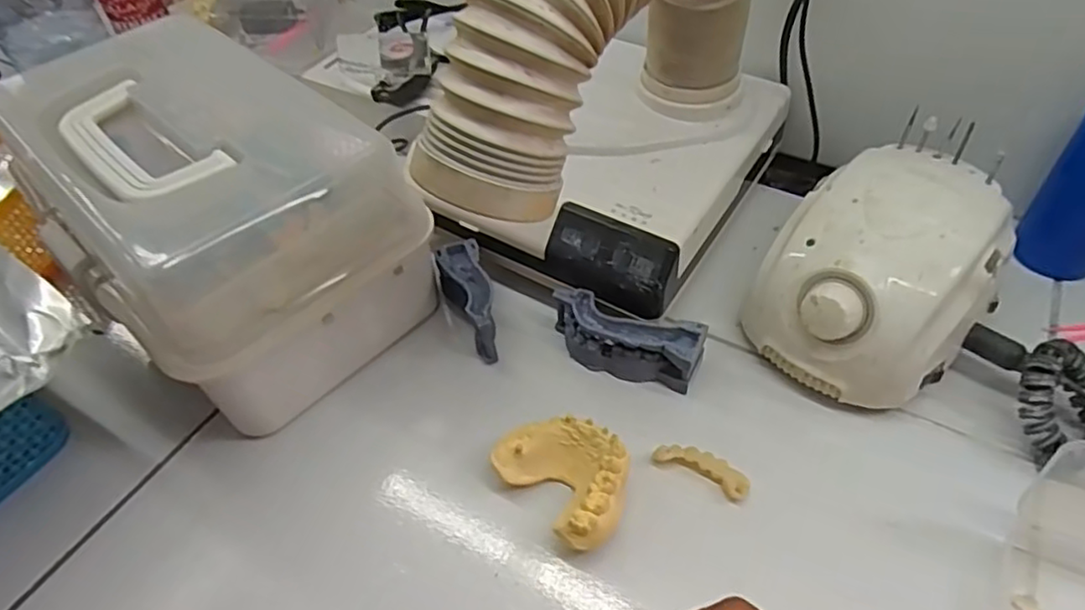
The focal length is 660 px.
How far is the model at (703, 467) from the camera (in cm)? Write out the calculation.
Edges: (657, 448), (748, 493)
Actual span ≈ 5.2 cm
Span in the image = √((748 − 657)² + (493 − 448)²) = 102 px
Depth = focal length × actual span ÷ span in the image = 660 × 5.2 ÷ 102 = 33.6 cm
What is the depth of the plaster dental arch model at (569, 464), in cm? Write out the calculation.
Edges: (509, 432), (609, 537)
Actual span ≈ 7.3 cm
Span in the image = √((609 − 509)² + (537 − 432)²) = 145 px
Depth = focal length × actual span ÷ span in the image = 660 × 7.3 ÷ 145 = 33.2 cm
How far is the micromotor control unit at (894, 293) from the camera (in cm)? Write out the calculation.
Edges: (967, 163), (802, 384)
Actual span ≈ 15.6 cm
Span in the image = √((967 − 802)² + (384 − 163)²) = 276 px
Depth = focal length × actual span ÷ span in the image = 660 × 15.6 ÷ 276 = 37.3 cm
